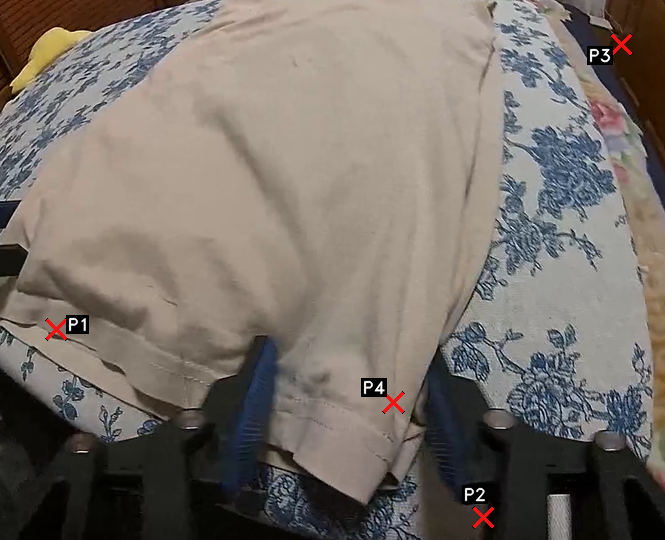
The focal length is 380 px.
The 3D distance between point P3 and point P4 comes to 2.134 m.
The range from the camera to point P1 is 0.153 m.
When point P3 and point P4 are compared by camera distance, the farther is point P3.
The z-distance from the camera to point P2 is 0.098 m.
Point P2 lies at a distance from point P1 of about 0.198 m.
